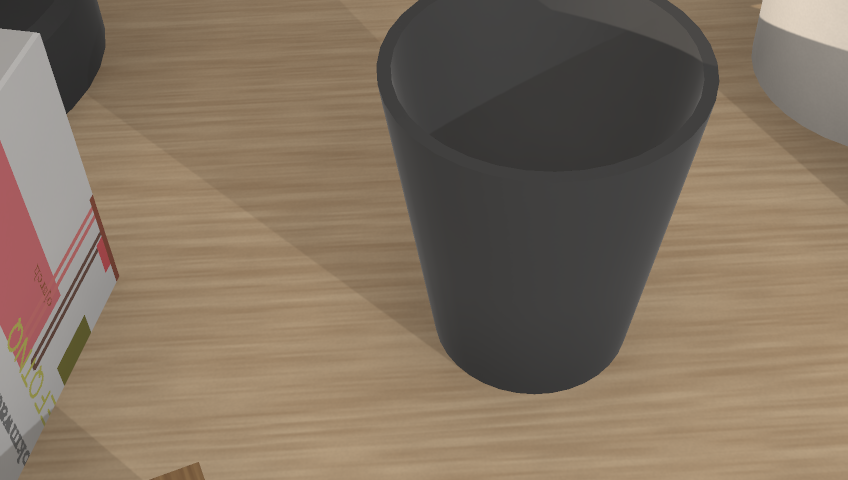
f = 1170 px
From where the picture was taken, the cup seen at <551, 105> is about 28.9cm away.
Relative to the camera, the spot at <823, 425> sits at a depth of 28.0cm.
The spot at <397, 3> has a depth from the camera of 40.0cm.
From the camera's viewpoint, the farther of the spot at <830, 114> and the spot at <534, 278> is the spot at <830, 114>.
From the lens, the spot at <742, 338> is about 29.8cm away.
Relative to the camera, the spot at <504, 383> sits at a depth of 28.7cm.
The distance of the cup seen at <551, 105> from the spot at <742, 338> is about 7.7cm.
